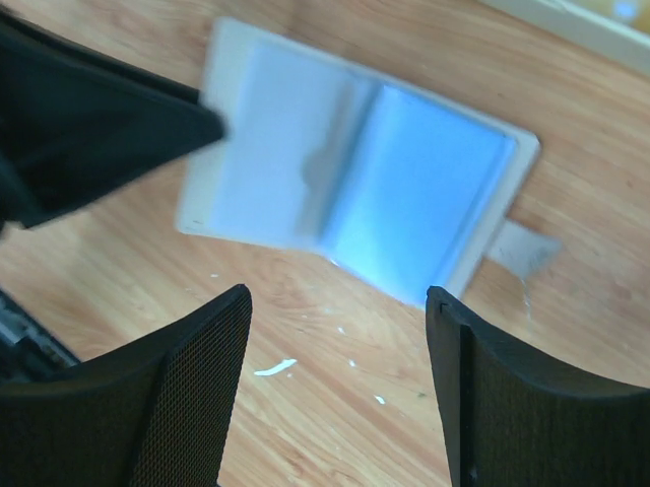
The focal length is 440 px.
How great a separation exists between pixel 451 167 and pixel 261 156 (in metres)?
0.09

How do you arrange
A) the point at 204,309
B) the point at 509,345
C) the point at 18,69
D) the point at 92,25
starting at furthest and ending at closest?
the point at 92,25
the point at 18,69
the point at 204,309
the point at 509,345

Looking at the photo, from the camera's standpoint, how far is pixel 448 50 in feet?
0.70

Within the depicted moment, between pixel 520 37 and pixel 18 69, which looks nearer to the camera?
pixel 18 69

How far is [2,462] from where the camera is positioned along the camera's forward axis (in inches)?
2.02

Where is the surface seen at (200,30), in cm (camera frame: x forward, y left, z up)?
(27.6, 7.7, 13.3)

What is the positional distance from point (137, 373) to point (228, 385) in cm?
4.9

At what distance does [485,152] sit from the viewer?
20.7 centimetres

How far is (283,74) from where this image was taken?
0.627 ft

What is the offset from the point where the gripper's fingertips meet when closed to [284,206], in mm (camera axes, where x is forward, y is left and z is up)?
(77, 25, 38)

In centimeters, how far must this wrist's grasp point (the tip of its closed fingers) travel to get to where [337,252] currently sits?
10.1

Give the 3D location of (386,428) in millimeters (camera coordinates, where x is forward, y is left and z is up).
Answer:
(255, -37, -109)

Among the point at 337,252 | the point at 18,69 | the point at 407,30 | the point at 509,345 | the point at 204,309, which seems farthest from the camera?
the point at 337,252

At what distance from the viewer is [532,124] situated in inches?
7.86

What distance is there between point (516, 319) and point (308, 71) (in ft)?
0.51

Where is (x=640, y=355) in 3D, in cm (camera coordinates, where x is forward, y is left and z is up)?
(19.2, -14.7, -5.2)

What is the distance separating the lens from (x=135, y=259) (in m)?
0.33

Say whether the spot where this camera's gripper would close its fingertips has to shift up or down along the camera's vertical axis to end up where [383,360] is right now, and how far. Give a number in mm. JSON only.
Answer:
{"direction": "down", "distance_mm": 49}

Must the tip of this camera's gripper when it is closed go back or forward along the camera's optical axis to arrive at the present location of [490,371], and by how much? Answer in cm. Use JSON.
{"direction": "back", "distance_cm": 7.2}

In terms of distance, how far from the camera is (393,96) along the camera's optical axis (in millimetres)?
219

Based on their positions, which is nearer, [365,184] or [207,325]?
[207,325]

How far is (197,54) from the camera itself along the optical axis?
0.28m

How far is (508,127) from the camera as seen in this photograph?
204 millimetres

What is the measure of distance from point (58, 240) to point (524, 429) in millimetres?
390

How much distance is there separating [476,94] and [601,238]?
91 mm

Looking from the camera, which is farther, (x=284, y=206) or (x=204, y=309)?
(x=284, y=206)

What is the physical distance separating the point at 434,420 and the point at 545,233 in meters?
0.12
